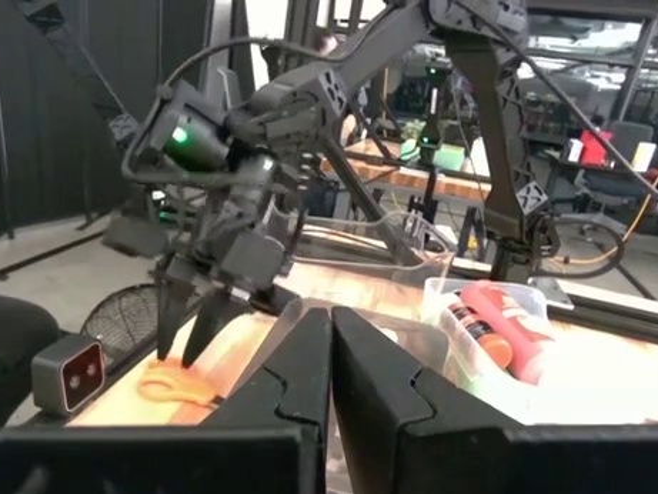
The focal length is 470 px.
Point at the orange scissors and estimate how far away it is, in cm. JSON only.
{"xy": [171, 383], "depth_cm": 41.1}
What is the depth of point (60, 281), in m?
2.317
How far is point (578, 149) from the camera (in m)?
3.396
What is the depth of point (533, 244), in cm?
63.4
